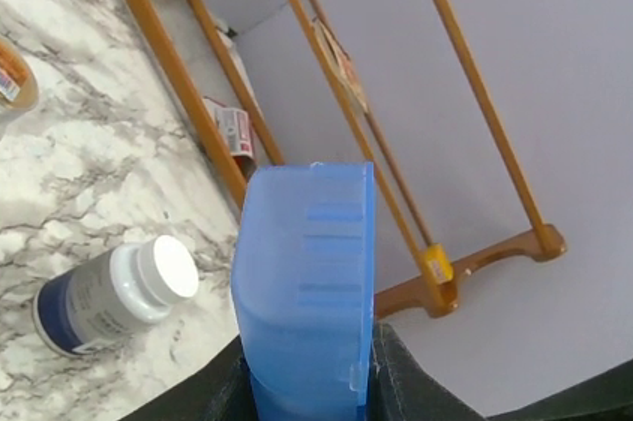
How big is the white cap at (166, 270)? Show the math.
Real span ~ 3.7 cm
Opposite edges: (154, 238), (179, 301)
Span in pixels = sqrt((179 - 154)**2 + (301 - 238)**2) = 68 px
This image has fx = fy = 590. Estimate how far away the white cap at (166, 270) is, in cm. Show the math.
Distance = focal length * real span / span in pixels = 590 * 3.7 / 68 = 32.1 cm
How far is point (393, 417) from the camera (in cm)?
8.6
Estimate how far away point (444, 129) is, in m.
0.825
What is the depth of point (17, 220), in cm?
35.4
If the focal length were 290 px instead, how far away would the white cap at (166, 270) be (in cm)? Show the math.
Distance = focal length * real span / span in pixels = 290 * 3.7 / 68 = 15.8 cm
